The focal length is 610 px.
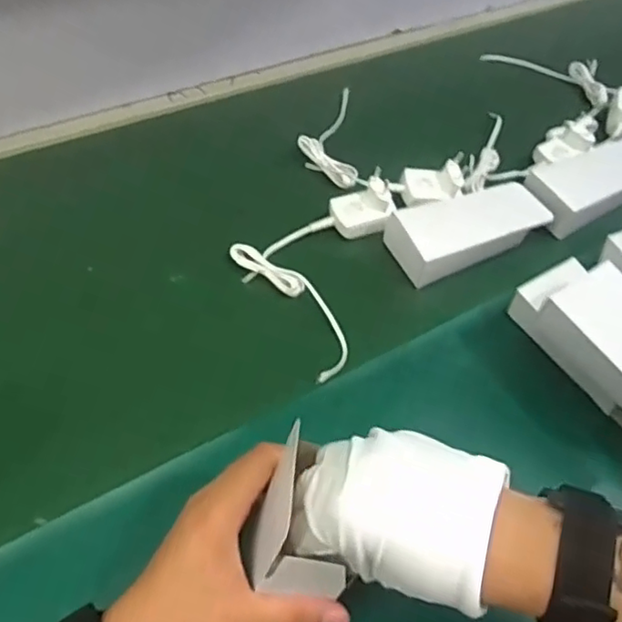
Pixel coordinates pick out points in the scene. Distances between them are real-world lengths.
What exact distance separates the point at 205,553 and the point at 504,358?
0.299 metres

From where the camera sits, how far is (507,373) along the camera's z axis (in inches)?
19.88

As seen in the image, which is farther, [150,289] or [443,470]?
[150,289]

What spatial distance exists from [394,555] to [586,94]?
709 millimetres

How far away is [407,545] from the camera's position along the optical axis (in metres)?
0.269

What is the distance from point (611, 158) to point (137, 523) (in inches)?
22.90

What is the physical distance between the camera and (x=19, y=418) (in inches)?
20.75

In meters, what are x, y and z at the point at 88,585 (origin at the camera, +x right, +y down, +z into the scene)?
(-0.147, 0.181, 0.421)

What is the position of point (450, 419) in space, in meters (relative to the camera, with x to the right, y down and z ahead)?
(0.107, 0.082, 0.474)

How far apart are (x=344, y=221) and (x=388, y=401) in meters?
0.191

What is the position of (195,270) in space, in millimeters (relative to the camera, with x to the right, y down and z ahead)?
(-111, -40, 587)

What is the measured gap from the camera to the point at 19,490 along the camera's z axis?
0.520 metres

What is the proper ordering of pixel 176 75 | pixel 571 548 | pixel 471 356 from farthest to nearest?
1. pixel 176 75
2. pixel 471 356
3. pixel 571 548

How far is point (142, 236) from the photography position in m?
0.569

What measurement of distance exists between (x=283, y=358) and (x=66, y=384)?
198mm

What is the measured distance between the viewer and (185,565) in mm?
326

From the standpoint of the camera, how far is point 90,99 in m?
0.748

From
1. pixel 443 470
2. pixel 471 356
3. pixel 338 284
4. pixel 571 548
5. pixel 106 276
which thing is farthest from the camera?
pixel 338 284

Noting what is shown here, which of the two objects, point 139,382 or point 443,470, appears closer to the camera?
point 443,470

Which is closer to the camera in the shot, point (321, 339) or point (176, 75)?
point (321, 339)

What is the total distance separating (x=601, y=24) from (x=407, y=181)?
662 mm

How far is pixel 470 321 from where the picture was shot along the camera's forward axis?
53.5 centimetres

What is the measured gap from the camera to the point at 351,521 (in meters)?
0.273
